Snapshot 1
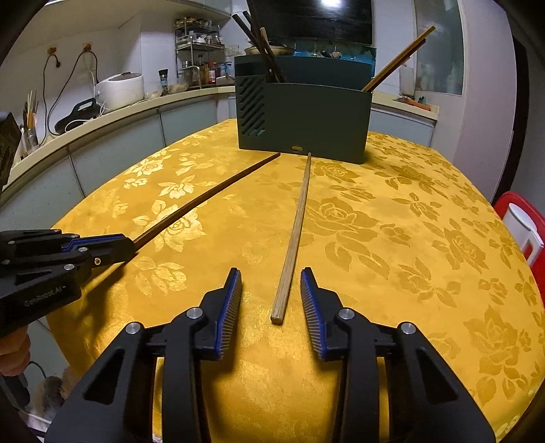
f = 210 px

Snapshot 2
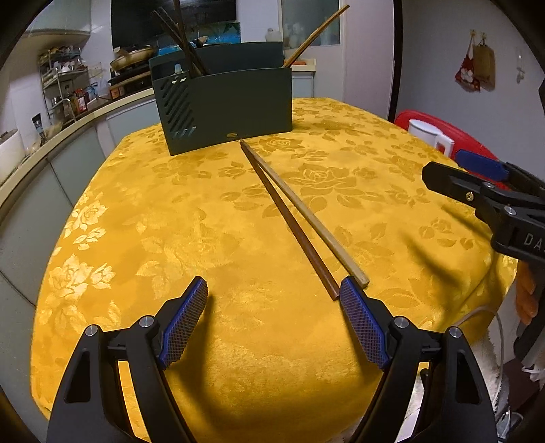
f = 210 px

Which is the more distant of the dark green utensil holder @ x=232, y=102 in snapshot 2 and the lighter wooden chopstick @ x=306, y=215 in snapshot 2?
The dark green utensil holder.
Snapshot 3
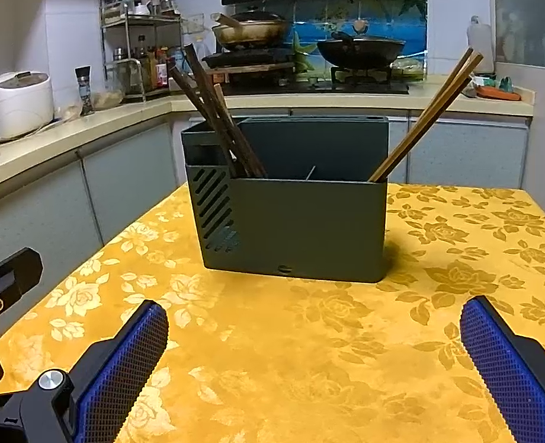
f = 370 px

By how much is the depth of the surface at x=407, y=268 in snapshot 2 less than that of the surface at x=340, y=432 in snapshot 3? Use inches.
3.4 inches.
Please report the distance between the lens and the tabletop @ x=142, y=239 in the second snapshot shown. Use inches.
About 6.5 inches.
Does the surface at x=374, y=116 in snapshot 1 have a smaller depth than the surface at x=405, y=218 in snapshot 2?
No.
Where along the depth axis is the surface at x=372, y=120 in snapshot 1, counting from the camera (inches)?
About 33.3 inches.
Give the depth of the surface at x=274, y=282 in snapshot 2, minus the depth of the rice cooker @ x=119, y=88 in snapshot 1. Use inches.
-20.9 inches.
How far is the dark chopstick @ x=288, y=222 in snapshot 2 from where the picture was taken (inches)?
About 6.7 inches.
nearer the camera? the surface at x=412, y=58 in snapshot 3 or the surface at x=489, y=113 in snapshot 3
The surface at x=489, y=113 in snapshot 3.
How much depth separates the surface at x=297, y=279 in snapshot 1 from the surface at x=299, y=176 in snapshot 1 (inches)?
About 4.7 inches.
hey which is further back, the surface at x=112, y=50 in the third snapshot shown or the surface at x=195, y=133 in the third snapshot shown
The surface at x=112, y=50 in the third snapshot shown.
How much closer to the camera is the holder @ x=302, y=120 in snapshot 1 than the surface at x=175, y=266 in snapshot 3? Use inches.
6.3 inches.
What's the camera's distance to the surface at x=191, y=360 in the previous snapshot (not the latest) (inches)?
About 3.8 inches.
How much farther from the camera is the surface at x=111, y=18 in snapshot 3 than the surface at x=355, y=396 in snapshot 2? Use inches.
45.6 inches.
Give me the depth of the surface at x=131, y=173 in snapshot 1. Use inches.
About 11.2 inches.
